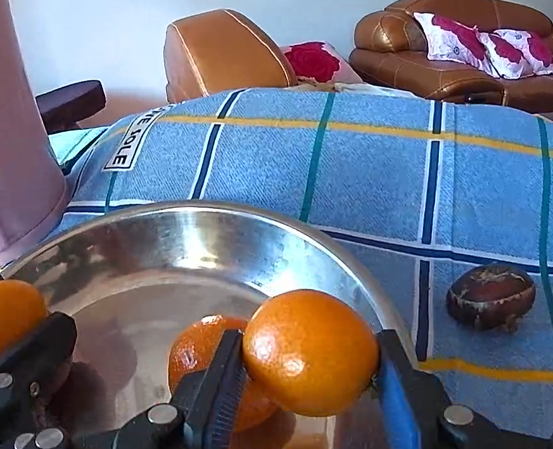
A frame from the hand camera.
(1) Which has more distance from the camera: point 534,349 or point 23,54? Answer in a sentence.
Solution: Point 23,54 is farther.
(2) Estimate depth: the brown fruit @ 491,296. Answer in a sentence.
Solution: The brown fruit @ 491,296 sits about 15.7 centimeters away.
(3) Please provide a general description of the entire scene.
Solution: A gripper holds an orange citrus fruit above a shiny metal bowl that contains more of the same fruit, while a dark brown, rounded object lies to the right of the bowl. A pinkish cylindrical object stands at the left edge. Brown leather-like seating with floral cushions is visible in the background against a pale wall.
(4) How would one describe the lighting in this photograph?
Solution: Bright, with visible reflections on shiny surfaces.
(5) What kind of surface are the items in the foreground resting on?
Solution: They rest on a surface covered with a blue cloth patterned with dark, white, green and yellow stripes.
